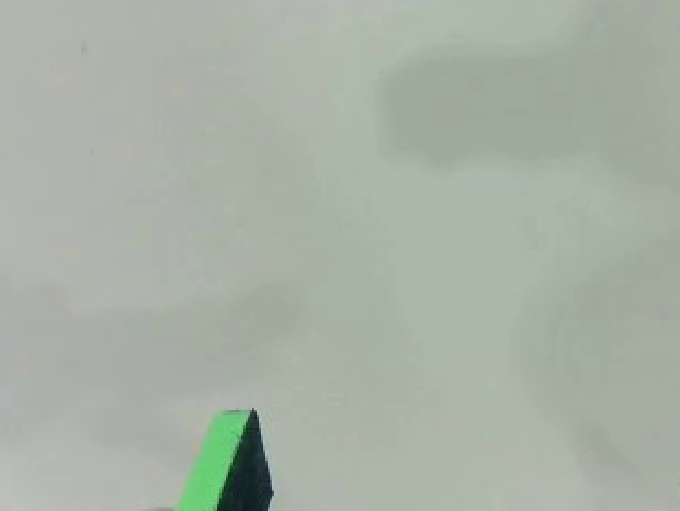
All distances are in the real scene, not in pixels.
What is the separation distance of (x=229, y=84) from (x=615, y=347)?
0.556 feet

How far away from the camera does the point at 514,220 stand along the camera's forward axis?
0.883 ft

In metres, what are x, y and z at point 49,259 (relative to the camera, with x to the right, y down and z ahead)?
(-0.122, 0.003, 0.320)

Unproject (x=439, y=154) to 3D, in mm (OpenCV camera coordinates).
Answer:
(33, -34, 264)

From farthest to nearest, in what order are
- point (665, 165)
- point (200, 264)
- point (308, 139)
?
1. point (200, 264)
2. point (308, 139)
3. point (665, 165)

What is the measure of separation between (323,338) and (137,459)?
0.406 ft

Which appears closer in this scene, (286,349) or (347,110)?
(347,110)

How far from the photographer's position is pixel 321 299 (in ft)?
0.98

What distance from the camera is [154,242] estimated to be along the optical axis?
0.997ft

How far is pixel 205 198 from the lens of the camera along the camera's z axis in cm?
29.0

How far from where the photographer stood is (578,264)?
272mm

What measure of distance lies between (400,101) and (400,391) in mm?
117

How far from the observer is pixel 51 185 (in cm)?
30.3

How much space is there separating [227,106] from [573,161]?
120 millimetres

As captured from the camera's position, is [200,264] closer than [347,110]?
No

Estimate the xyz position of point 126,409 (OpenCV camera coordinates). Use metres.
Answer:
(-0.097, 0.069, 0.348)

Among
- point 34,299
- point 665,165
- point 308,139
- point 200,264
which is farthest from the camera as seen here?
point 34,299

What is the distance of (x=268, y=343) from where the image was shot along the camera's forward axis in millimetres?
314

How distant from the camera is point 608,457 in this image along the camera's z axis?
30.8 cm

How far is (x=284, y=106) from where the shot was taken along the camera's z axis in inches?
10.55

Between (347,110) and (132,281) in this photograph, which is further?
(132,281)

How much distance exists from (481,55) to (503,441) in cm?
15.7

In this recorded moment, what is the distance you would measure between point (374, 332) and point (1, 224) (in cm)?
16.2
